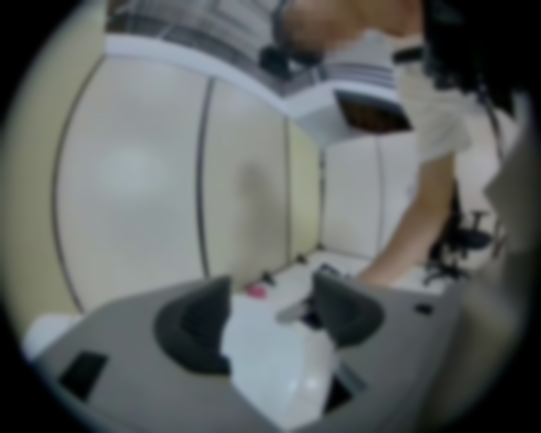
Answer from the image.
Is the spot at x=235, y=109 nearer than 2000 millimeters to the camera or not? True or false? True.
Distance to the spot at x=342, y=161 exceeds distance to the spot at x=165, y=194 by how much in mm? 1218
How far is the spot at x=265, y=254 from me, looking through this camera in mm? 1179
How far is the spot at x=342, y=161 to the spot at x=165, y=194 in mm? 2223
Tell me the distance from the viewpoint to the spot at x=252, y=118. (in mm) 992
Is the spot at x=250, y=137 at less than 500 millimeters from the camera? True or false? False.
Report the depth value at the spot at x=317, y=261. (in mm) 1545
